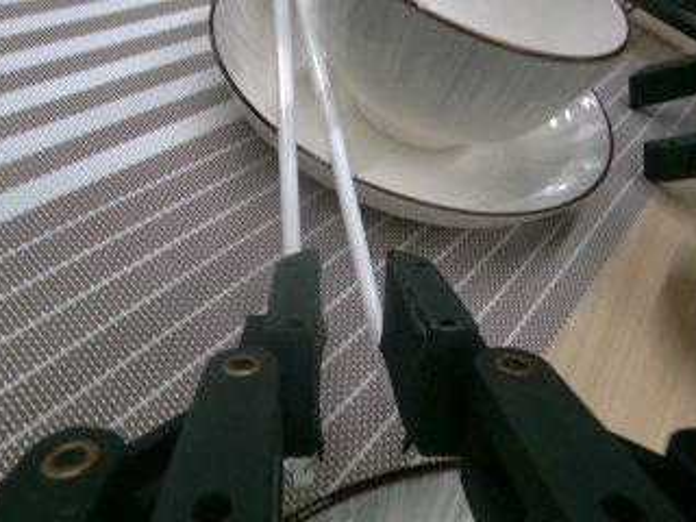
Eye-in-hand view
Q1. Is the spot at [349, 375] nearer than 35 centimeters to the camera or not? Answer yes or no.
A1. Yes

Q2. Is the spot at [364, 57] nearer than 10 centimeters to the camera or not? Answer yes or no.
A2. No

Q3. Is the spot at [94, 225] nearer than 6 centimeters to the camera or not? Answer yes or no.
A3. No

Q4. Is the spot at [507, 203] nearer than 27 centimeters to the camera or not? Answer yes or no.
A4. Yes

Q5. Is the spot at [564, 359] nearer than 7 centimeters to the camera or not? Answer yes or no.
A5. No

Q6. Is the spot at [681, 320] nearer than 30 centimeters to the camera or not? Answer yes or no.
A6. Yes

